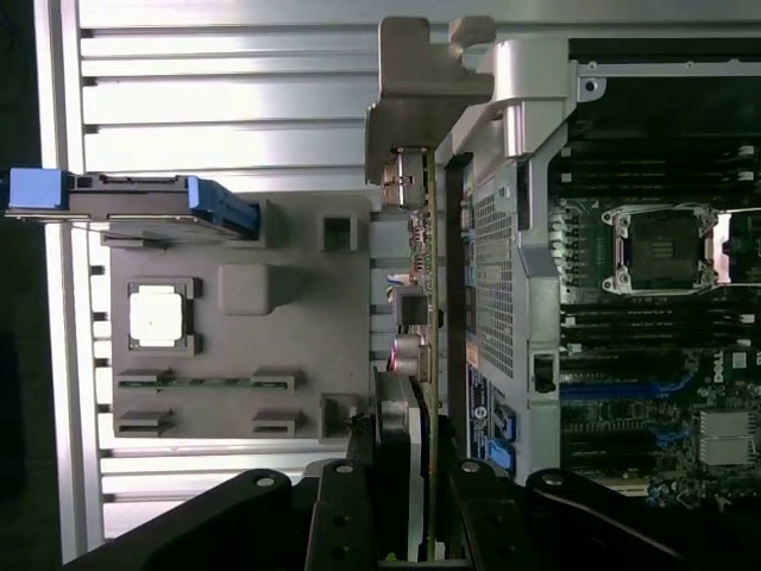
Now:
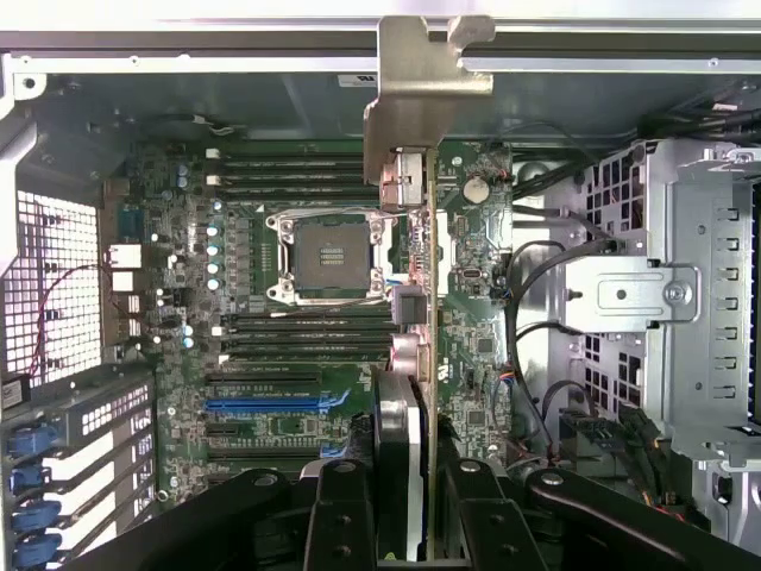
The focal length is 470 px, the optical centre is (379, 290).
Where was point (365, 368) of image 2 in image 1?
[690, 354]
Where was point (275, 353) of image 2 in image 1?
[607, 342]
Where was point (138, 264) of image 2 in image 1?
hidden
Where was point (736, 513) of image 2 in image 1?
out of view
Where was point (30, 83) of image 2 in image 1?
[590, 86]
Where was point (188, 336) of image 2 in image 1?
hidden
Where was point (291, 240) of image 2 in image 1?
[626, 235]
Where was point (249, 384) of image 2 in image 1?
[581, 372]
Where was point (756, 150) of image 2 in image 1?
out of view
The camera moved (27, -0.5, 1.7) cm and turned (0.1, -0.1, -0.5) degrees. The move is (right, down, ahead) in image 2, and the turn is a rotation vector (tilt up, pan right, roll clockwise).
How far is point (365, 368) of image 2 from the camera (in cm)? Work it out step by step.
In image 1: (690, 354)
Lens distortion: small
Corrected for the turn = (690, 354) rotated by (-0.1, 0.1, 0.5) degrees = (691, 358)
Disparity in x = 691 − 365 = 326 px
Pixels from centre = 691 − 379 = 312 px
Depth = (focal length × move right − pixels from centre × move ahead) / disparity = (470 × 27 − 312 × 1.7) / 326 = (12690 − 530.4) / 326 = 12159.6 / 326 = 37.3 cm
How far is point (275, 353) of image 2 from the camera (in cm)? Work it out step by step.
In image 1: (607, 342)
Lens distortion: small
Corrected for the turn = (607, 342) rotated by (-0.1, 0.1, 0.5) degrees = (608, 345)
Disparity in x = 608 − 275 = 333 px
Pixels from centre = 608 − 379 = 229 px
Depth = (focal length × move right − pixels from centre × move ahead) / disparity = (470 × 27 − 229 × 1.7) / 333 = (12690 − 389.3) / 333 = 12300.7 / 333 = 36.9 cm
